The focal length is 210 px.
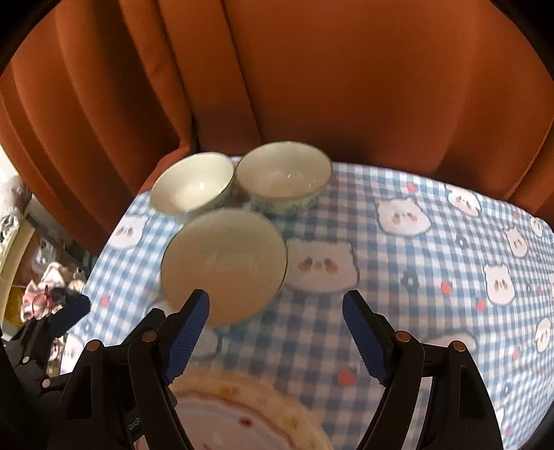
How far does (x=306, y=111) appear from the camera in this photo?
293 millimetres

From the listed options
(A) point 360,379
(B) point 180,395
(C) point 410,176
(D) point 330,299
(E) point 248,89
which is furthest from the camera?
(C) point 410,176

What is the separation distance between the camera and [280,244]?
19.5cm

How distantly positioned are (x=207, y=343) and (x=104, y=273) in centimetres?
22.7

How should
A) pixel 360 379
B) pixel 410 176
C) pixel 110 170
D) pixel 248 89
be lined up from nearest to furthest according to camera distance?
pixel 360 379 < pixel 248 89 < pixel 410 176 < pixel 110 170

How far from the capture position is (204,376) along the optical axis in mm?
156

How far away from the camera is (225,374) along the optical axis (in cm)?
16.0

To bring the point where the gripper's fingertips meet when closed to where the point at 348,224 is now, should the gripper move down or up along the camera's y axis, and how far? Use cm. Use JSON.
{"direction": "up", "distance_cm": 5.5}

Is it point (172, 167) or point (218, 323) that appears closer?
point (218, 323)

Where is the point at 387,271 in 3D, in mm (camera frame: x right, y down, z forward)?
(142, 43, 243)

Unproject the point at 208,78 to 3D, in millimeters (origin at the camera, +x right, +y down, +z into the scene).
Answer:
(-99, -235, 239)

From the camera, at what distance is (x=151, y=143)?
39.6cm

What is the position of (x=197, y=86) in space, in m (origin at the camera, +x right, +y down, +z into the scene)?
(-0.118, -0.231, 0.249)

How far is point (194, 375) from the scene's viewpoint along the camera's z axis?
6.16 inches

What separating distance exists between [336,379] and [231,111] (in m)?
0.396

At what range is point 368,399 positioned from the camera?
0.526 ft

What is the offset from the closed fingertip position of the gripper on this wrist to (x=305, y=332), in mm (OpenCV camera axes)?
(32, 66, 83)

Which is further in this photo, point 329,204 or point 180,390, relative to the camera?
point 329,204

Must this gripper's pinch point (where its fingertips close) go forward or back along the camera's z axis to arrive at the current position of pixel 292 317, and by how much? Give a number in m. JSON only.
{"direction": "forward", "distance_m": 0.095}

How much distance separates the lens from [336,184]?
333 mm

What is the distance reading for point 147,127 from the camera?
1.193 ft

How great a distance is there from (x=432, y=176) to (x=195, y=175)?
0.438 metres

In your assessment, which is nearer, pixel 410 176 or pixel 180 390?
pixel 180 390

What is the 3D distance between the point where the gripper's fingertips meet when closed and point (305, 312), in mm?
112

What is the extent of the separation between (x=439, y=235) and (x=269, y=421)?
1.094 ft

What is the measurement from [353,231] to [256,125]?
0.769 feet

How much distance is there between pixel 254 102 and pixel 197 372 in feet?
1.205
